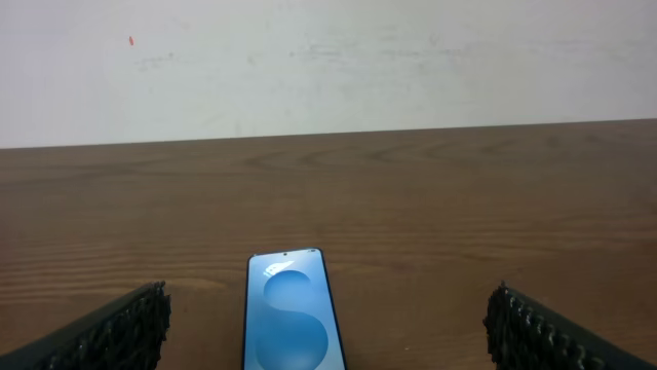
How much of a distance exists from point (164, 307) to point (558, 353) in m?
0.097

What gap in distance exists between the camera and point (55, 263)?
1.088 feet

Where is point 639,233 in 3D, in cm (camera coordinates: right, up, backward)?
(35.2, -5.5, -37.6)

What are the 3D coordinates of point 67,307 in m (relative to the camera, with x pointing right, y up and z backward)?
(-0.230, -0.107, -0.288)

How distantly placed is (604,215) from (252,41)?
1.771 ft

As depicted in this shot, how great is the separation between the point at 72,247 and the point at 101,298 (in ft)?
0.318

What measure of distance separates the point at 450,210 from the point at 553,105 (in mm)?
409

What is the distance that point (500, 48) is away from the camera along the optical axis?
574 millimetres

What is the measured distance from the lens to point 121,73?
0.515 metres

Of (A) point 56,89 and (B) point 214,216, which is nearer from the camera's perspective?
(B) point 214,216

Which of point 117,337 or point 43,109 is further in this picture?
point 43,109

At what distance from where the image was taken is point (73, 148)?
0.555 metres

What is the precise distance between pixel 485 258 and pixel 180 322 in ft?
0.968

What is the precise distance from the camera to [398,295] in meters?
0.302

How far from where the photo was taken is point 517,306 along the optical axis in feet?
0.265

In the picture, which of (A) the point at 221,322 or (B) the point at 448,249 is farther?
(B) the point at 448,249

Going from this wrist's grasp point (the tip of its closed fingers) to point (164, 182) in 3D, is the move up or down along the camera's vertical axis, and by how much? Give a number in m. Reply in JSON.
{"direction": "up", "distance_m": 0.038}

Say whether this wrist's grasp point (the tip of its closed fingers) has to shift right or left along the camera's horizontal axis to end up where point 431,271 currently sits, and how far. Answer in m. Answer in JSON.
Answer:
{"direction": "right", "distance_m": 0.100}

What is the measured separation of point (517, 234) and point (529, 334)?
1.125ft

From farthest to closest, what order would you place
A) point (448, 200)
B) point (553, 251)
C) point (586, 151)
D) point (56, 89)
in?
point (586, 151), point (56, 89), point (448, 200), point (553, 251)

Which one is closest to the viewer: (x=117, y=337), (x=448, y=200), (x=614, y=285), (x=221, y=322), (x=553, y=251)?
(x=117, y=337)

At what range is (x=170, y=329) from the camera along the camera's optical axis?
0.890 ft

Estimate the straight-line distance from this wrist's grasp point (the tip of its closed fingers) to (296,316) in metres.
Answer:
0.194

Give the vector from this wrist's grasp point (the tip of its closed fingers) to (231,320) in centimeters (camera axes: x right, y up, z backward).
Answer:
(-8.3, -7.9, -18.4)

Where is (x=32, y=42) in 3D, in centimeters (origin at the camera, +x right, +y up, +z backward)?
(-43.3, 20.7, -47.9)

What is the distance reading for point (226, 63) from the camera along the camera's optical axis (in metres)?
0.528

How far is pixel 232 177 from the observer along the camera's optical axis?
47.7cm
